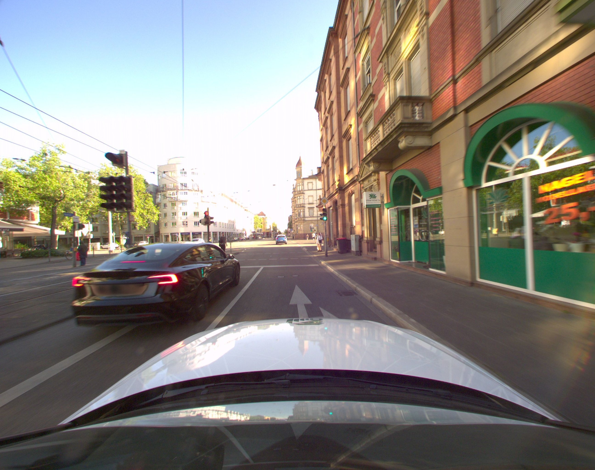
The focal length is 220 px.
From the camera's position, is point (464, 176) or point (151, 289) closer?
point (151, 289)

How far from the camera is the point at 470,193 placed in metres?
5.46

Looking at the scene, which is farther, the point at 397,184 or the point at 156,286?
the point at 397,184

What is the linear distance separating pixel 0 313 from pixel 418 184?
1069 cm

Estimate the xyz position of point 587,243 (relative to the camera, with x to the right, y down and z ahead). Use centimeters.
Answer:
(474, 16, 369)

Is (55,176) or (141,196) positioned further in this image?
(141,196)

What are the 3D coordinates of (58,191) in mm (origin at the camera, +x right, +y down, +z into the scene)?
(-26648, -4618, 24395)

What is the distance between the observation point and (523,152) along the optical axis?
169 inches

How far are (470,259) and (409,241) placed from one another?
3.54 m

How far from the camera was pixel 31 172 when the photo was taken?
74.9 ft

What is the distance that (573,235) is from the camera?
154 inches

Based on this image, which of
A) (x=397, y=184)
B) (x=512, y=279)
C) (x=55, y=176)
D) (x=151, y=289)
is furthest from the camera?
(x=55, y=176)

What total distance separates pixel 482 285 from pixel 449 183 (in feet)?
8.69

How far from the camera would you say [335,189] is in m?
18.8

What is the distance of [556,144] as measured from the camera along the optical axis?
3721 millimetres

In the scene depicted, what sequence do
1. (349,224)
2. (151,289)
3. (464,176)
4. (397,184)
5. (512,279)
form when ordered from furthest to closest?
(349,224)
(397,184)
(464,176)
(512,279)
(151,289)

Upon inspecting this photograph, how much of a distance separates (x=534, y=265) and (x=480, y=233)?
143cm

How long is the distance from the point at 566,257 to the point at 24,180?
36.4 m

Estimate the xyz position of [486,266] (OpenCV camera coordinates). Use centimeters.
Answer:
(428, 75, 516)

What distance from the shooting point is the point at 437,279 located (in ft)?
20.7

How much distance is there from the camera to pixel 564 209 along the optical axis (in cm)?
371

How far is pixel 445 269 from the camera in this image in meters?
6.26

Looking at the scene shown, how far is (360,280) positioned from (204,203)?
2668 inches
